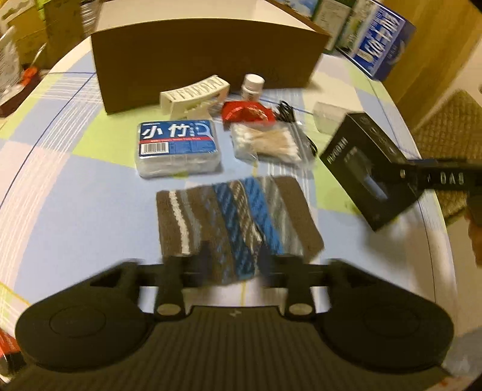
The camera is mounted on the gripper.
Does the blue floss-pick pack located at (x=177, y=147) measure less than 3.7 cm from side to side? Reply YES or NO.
NO

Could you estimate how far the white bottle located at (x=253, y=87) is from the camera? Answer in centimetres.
Around 28.1 cm.

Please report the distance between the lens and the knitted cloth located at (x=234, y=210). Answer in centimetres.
The depth is 20.4 cm.

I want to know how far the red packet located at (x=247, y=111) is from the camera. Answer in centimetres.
That's 26.5 cm.

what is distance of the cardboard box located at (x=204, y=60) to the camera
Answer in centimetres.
I'd estimate 24.8 cm.

